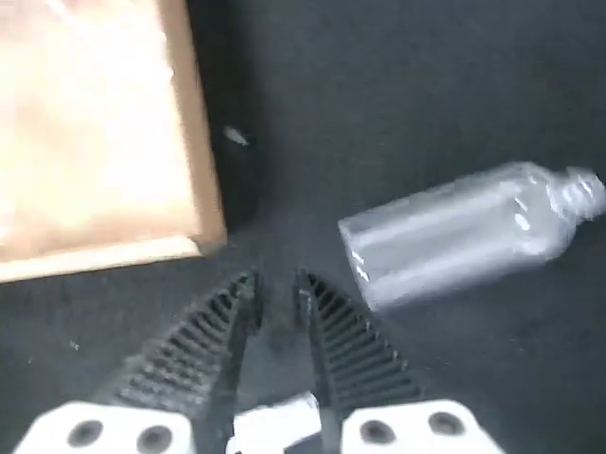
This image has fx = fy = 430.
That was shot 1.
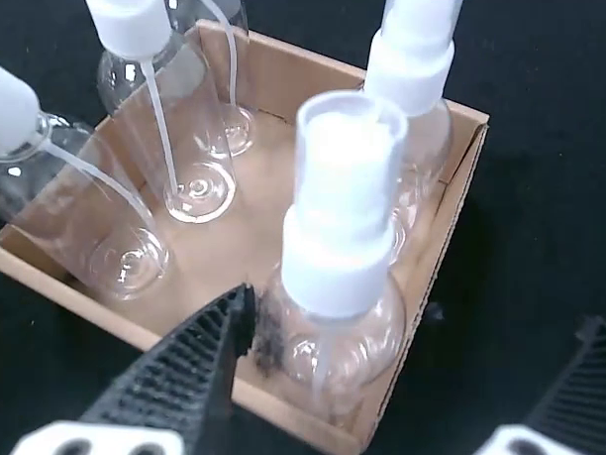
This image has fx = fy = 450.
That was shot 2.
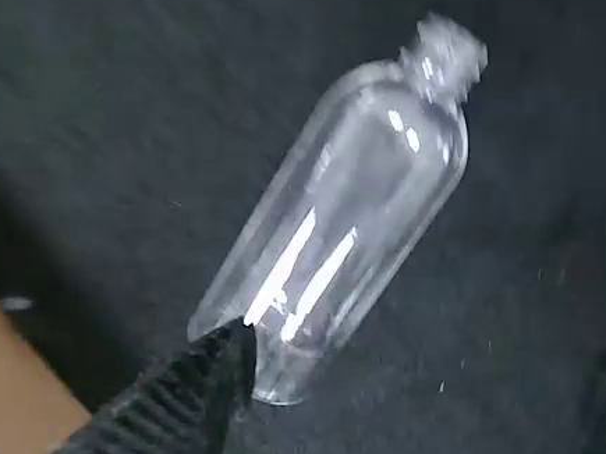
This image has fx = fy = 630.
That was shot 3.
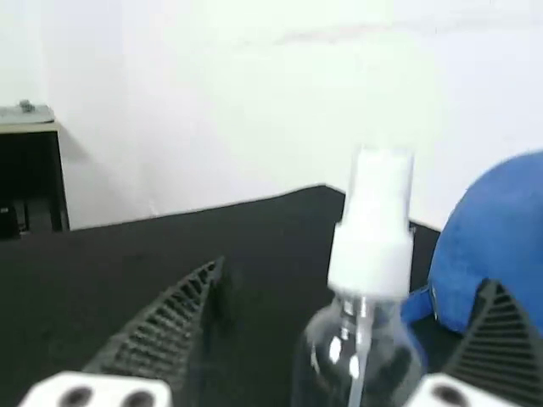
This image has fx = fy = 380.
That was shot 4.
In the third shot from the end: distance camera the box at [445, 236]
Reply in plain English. Along the camera's viewing axis, the box at [445, 236] is 0.180 m out.
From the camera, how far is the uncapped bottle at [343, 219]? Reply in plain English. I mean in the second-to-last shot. By my estimate, the uncapped bottle at [343, 219] is 0.194 m from the camera.
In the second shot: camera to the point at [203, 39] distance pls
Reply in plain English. The z-distance from the camera to the point at [203, 39] is 0.178 m.
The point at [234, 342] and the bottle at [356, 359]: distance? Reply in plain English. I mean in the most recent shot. The straight-line distance between the point at [234, 342] and the bottle at [356, 359] is 0.143 m.
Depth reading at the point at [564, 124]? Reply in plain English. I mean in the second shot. The depth of the point at [564, 124] is 0.251 m.
